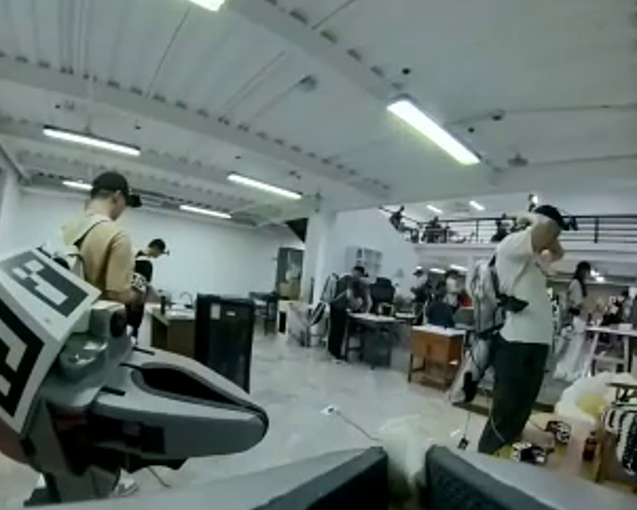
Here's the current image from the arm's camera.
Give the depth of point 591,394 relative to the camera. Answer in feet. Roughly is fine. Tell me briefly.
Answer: 7 feet from the camera.
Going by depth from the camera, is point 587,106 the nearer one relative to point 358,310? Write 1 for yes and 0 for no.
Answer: 1
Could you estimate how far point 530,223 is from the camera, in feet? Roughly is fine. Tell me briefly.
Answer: About 5 feet.
